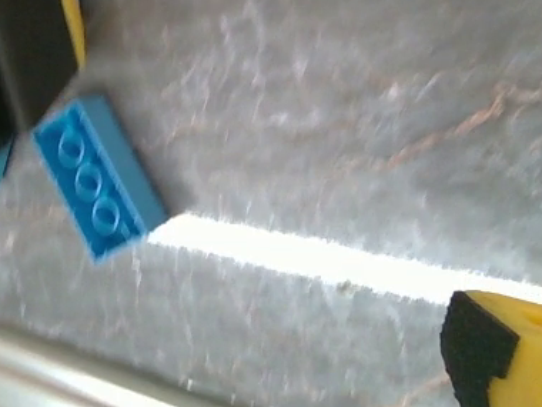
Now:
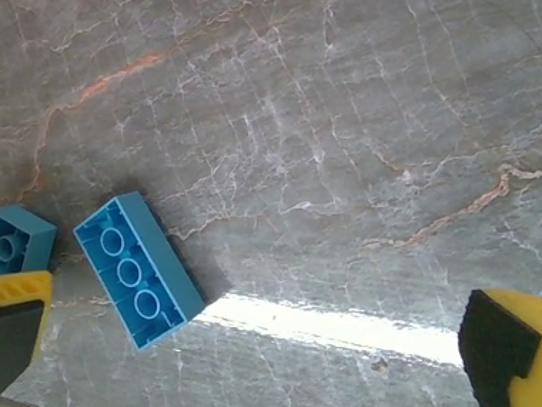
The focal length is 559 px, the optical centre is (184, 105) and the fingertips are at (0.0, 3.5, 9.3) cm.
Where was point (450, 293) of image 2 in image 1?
[426, 216]
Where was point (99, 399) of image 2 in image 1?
[54, 309]
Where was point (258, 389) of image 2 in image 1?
[218, 305]
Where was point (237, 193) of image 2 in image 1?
[209, 102]
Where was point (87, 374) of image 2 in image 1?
[42, 285]
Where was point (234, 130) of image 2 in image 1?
[210, 34]
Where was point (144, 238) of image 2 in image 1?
[105, 147]
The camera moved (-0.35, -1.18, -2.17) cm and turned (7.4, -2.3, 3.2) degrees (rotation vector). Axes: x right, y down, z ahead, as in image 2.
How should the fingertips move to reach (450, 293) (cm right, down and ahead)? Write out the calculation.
In image 1: (426, 216)
Lens distortion: small
With the camera's turn undone = (426, 216) rotated by (-7.4, 2.3, -3.2) degrees = (470, 281)
Disparity in x = 470 - 450 = 20 px
Pixels from centre = 470 - 184 = 286 px
Depth = (focal length × move right - pixels from centre × move ahead) / disparity = (559 × (-0.35) - 286 × (-2.17)) / 20 = (-195.65 - (-620.62)) / 20 = 424.97 / 20 = 21.2 cm
Right of the camera = (x - centre x) × depth / focal length = (450 - 184) × 21.2 / 559 = 10.1 cm
Down from the camera = (y - centre y) × depth / focal length = (293 - 105) × 21.2 / 559 = 7.1 cm
Offset = (right, down, depth) - fingertips = (10.1, 7.1, 21.2) - (0.0, 3.5, 9.3) = (10.1, 3.6, 11.9) cm
Would the fingertips close on that exact spot? no
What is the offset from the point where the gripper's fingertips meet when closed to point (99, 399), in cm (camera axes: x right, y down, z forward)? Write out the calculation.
In image 1: (54, 309)
Lens distortion: small
With the camera's turn undone = (54, 309) rotated by (-7.4, 2.3, -3.2) degrees = (85, 400)
Disparity in x = 85 - 99 = -14 px
Pixels from centre = 85 - 184 = -99 px
Depth = (focal length × move right - pixels from centre × move ahead) / disparity = (559 × (-0.35) - (-99) × (-2.17)) / (-14) = (-195.65 - 214.83) / (-14) = -410.48 / (-14) = 29.3 cm
Right of the camera = (x - centre x) × depth / focal length = (99 - 184) × 29.3 / 559 = -4.5 cm
Down from the camera = (y - centre y) × depth / focal length = (399 - 105) × 29.3 / 559 = 15.4 cm
Offset = (right, down, depth) - fingertips = (-4.5, 15.4, 29.3) - (0.0, 3.5, 9.3) = (-4.5, 11.9, 20.0) cm
Would the fingertips close on that exact spot? no
